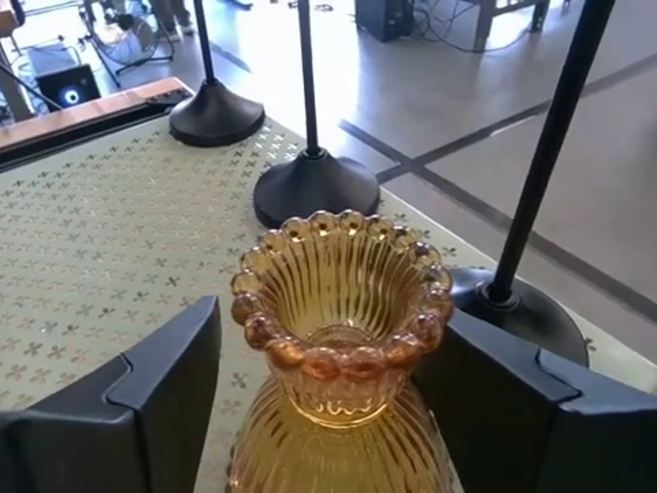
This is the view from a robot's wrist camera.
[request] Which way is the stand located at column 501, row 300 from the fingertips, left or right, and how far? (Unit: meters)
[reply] right: 0.062 m
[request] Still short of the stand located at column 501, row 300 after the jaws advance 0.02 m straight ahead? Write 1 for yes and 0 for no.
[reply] 1
